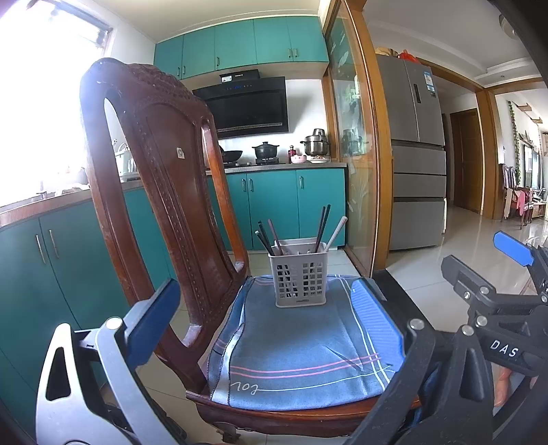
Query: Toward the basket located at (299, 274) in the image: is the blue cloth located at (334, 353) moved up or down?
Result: up
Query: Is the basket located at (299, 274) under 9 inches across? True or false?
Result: True
